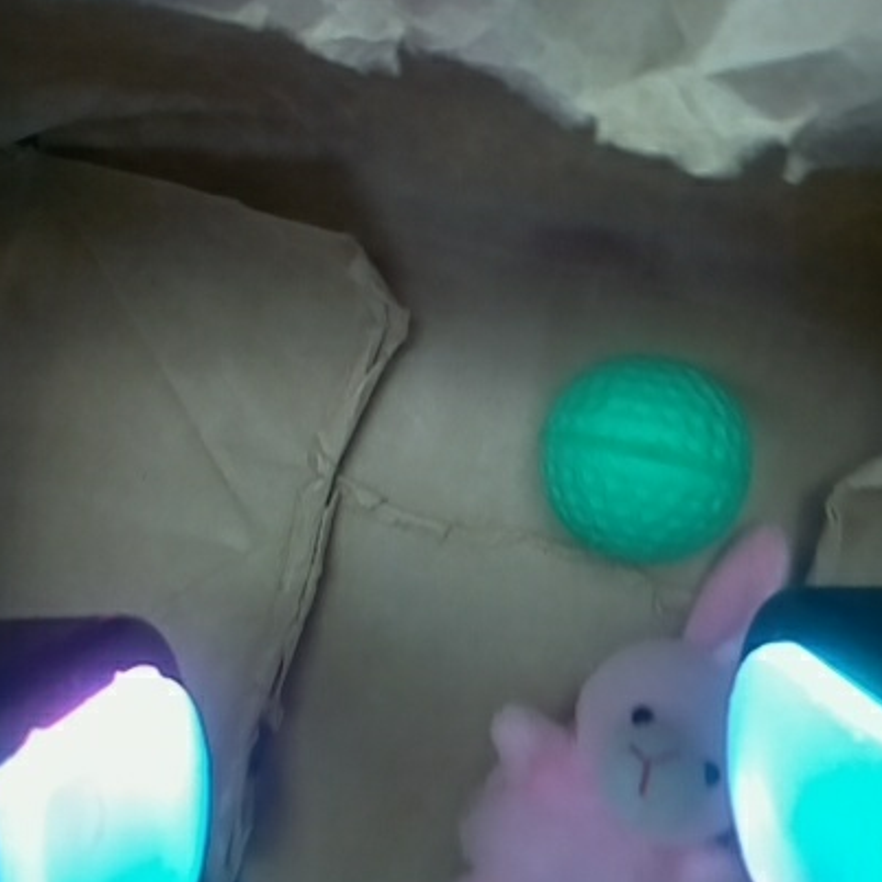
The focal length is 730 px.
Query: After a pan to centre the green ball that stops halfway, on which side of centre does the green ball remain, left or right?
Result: Right.
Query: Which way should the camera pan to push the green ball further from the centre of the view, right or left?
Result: Left.
